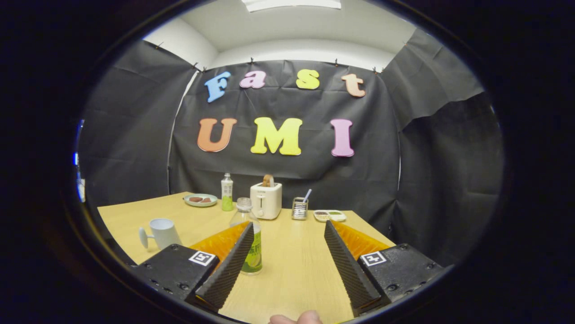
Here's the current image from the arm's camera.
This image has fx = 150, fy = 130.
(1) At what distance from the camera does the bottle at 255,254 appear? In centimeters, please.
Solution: About 22.2 centimeters
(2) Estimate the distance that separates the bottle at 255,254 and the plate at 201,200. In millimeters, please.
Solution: About 642 millimeters
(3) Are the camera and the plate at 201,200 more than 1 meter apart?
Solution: No
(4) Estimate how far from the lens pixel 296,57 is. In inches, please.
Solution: About 37.5 inches
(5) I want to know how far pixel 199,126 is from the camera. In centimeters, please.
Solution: About 93.7 centimeters
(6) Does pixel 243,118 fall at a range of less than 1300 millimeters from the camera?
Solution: Yes
